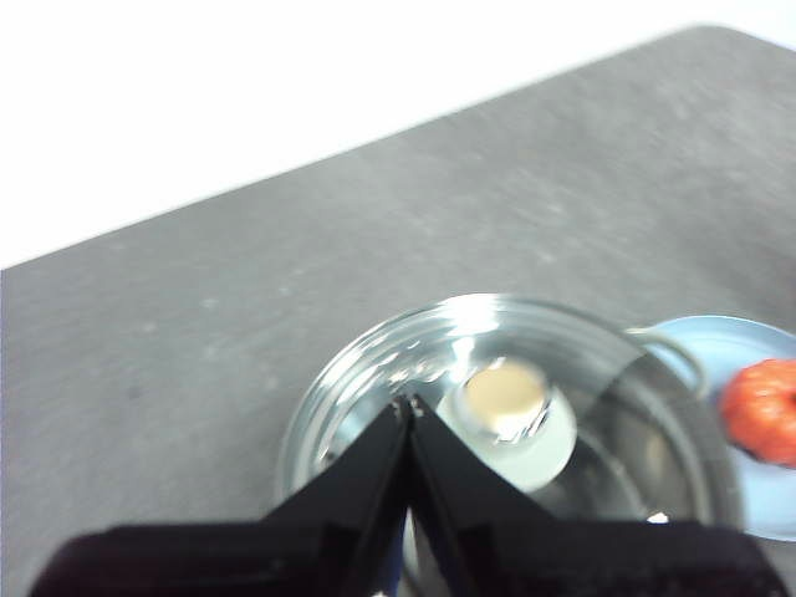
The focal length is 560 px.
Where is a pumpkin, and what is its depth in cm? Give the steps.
Location: (763, 411)
Endpoints: (757, 363), (757, 458)
Size in the image = 458 - 363 = 95 px
Real size ~ 7.0 cm
Depth = focal length * real size / size in the image = 560 * 7.0 / 95 = 41.3 cm
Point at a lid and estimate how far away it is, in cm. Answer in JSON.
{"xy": [498, 397], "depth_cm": 27.0}
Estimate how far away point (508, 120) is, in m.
0.821
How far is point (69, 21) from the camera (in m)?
0.568
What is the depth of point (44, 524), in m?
0.454
